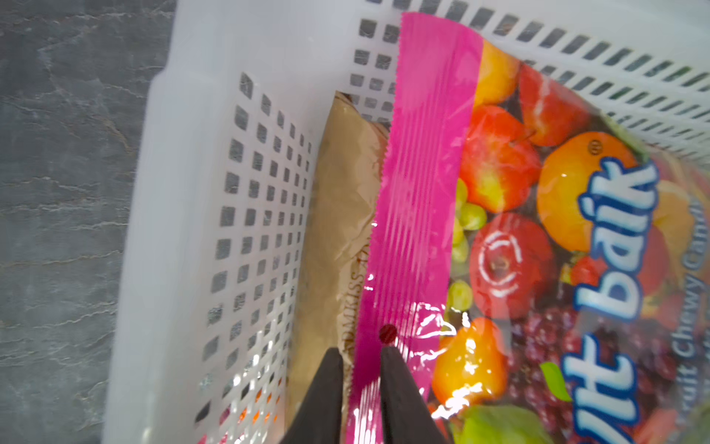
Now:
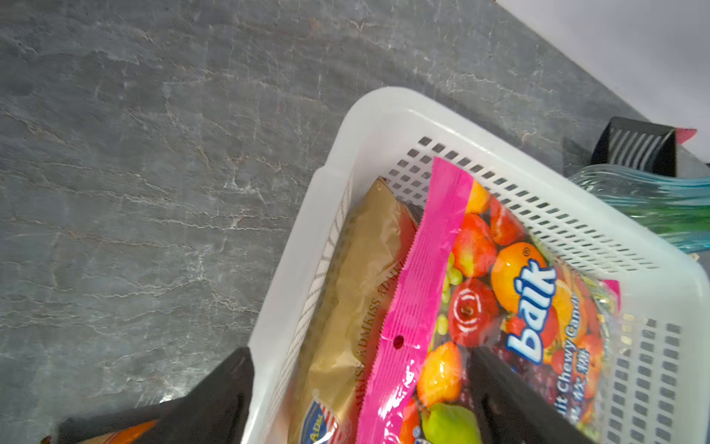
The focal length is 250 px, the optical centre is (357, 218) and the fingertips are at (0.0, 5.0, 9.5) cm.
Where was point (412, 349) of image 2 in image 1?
[414, 340]
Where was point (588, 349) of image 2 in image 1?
out of view
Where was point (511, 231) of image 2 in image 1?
[564, 117]
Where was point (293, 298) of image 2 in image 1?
[166, 314]
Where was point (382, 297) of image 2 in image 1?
[365, 268]
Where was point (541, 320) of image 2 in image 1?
[635, 255]
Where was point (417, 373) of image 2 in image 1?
[429, 373]
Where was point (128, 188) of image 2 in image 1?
[40, 197]
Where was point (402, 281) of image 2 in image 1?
[379, 242]
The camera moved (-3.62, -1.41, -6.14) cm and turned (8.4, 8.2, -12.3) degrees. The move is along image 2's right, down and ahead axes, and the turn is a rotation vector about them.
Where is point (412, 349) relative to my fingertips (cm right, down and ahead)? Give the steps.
Same point in image 1: (414, 340)
Lens distortion: small
Corrected for the turn = (414, 340) rotated by (-8.4, -8.2, 12.3) degrees = (348, 393)
Disparity in x = 348 - 412 = -64 px
Pixels from centre = 348 - 357 = -9 px
Depth = (focal length * move right - pixels from centre * move ahead) / disparity = (250 * (-3.62) - (-9) * (-6.14)) / (-64) = (-905 - 55.26) / (-64) = -960.26 / (-64) = 15.0 cm
Right of the camera ≈ 3.3 cm
Down from the camera ≈ 7.4 cm
Offset = (right, down, depth) - fingertips = (3.3, 7.4, 15.0) - (0.0, 5.0, 9.5) = (3.3, 2.4, 5.5) cm
Between the fingers? no
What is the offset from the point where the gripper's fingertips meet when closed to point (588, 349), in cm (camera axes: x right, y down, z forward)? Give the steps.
Same point in image 1: out of view, so can't triangulate
Estimated depth ≈ 18.7 cm
Right of the camera ≈ 17.3 cm
Down from the camera ≈ 9.2 cm
Offset = (right, down, depth) - fingertips = (17.3, 9.2, 18.7) - (0.0, 5.0, 9.5) = (17.3, 4.2, 9.2) cm
Between the fingers? no
